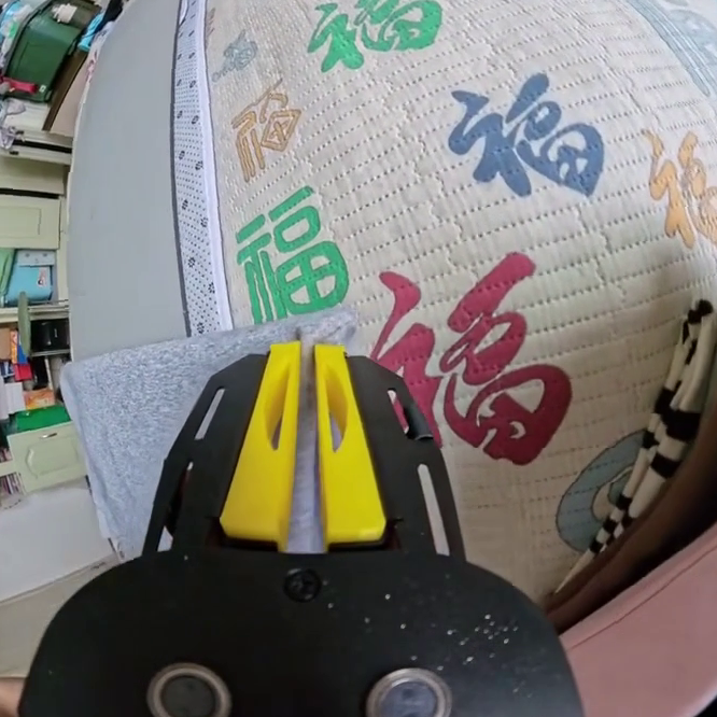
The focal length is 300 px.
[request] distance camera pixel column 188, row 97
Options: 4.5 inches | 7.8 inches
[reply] 7.8 inches
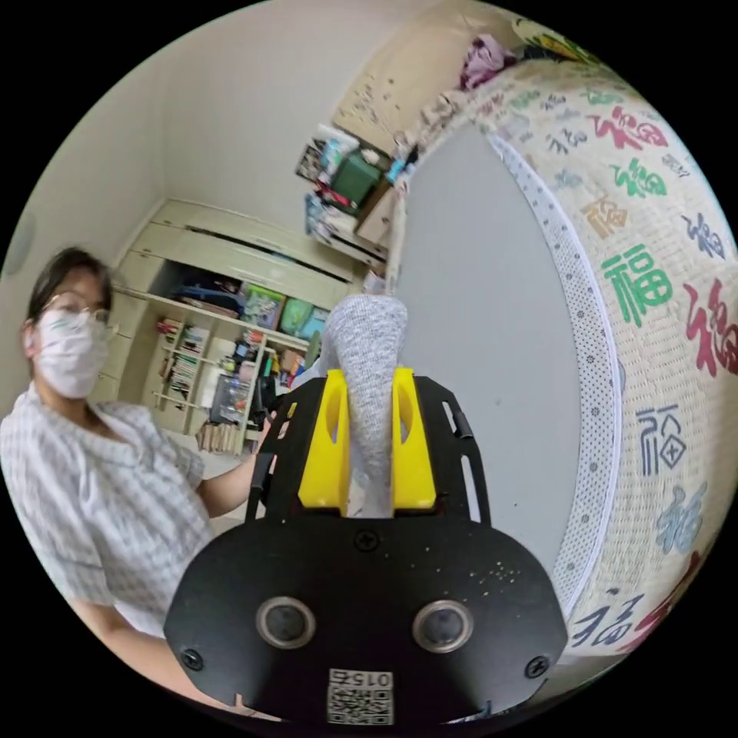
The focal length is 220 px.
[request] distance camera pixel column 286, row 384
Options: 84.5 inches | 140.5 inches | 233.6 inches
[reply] 84.5 inches
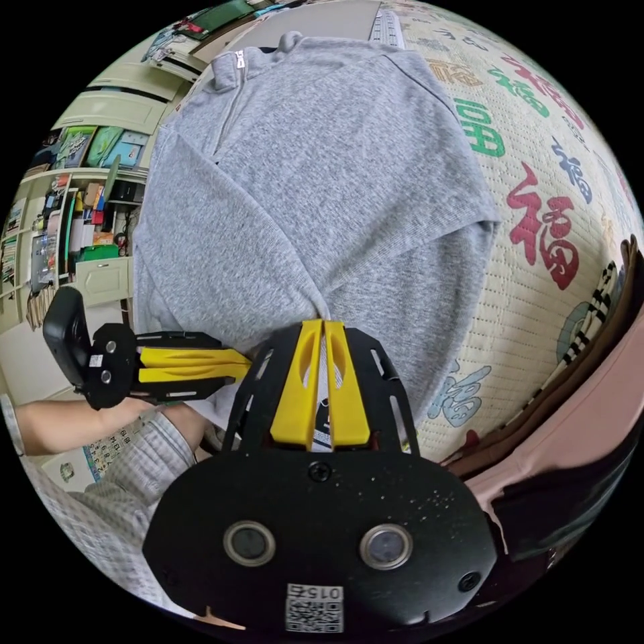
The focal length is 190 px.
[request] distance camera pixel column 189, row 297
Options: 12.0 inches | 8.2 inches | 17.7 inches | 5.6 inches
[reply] 8.2 inches
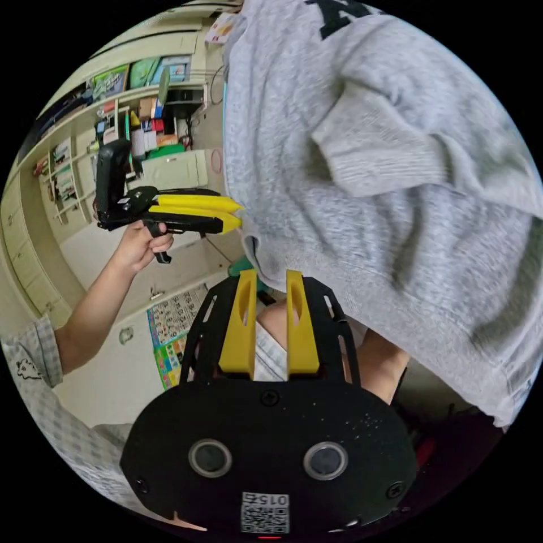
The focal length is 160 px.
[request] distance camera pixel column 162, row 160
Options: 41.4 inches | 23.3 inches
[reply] 41.4 inches
